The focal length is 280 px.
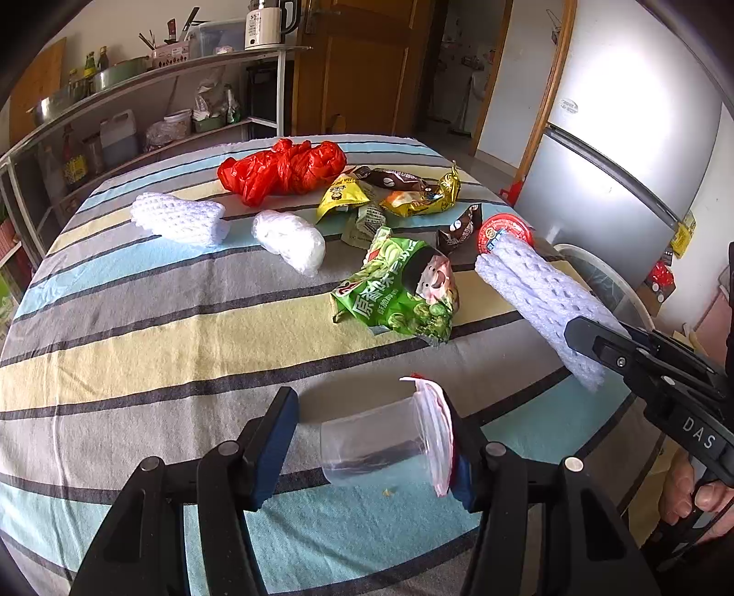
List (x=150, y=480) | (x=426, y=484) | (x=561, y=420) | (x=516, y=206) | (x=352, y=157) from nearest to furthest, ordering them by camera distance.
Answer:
(x=150, y=480) → (x=426, y=484) → (x=561, y=420) → (x=352, y=157) → (x=516, y=206)

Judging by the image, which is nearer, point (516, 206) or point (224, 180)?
point (224, 180)

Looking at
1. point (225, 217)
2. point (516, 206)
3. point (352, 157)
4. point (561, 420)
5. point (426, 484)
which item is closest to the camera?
point (426, 484)

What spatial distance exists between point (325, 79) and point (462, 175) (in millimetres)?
1058

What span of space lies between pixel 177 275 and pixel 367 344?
0.462ft

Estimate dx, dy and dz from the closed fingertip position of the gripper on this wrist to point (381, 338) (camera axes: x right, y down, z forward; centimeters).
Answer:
(1.0, -2.5, 2.2)

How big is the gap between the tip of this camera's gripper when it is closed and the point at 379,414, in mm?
14

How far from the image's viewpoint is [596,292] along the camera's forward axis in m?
0.38

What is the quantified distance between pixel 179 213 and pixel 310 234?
0.11 meters

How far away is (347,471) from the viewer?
0.335 feet

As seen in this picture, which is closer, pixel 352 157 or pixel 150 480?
pixel 150 480

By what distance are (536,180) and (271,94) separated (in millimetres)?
1078

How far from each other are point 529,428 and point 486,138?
9.120 ft

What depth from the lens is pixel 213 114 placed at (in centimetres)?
81.5

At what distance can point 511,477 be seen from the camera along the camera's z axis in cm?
6.1

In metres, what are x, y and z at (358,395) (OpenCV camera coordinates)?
(-0.003, 0.035, 0.130)

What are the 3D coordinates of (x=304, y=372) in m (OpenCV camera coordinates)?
(-0.029, 0.025, 0.134)

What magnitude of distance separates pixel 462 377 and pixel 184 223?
21.1 cm

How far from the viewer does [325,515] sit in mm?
92

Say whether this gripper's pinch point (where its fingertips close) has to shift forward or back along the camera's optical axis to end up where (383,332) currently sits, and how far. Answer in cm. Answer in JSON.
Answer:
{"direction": "forward", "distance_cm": 2.1}

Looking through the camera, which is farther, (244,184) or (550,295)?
(244,184)

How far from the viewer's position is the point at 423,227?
0.759ft

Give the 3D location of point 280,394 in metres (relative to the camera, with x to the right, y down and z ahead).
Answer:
(-0.035, 0.030, 0.111)

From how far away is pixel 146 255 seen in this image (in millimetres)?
175

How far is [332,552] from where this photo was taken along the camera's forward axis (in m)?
0.08

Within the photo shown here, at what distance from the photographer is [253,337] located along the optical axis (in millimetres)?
142

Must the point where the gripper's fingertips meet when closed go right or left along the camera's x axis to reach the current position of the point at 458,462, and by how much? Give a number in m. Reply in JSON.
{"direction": "right", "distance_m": 0.029}
